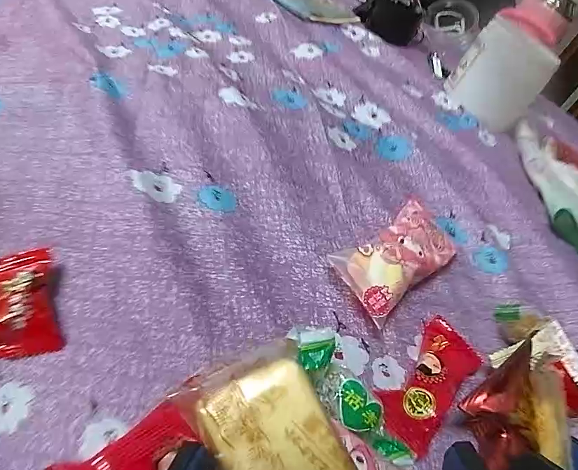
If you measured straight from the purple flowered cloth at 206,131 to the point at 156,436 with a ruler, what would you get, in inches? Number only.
6.8
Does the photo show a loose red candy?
Yes.
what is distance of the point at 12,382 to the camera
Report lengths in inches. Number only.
4.9
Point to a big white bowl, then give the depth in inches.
Not in frame.
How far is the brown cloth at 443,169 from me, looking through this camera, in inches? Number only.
Not in frame.
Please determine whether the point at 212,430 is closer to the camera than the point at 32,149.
Yes.
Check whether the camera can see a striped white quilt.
No.
